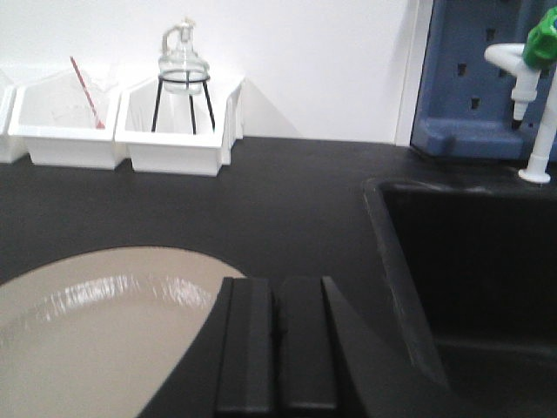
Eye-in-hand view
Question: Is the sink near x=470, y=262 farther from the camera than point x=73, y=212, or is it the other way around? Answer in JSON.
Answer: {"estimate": "sink near x=470, y=262"}

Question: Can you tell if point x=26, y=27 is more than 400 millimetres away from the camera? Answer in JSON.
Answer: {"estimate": true}

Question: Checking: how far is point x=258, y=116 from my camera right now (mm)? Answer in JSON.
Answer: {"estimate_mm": 826}

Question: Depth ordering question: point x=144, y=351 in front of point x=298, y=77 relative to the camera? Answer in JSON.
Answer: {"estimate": true}

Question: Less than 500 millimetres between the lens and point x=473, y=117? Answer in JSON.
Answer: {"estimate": false}

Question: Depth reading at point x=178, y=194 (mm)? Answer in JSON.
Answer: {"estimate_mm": 590}

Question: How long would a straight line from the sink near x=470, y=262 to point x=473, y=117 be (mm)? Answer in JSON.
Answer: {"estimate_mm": 262}

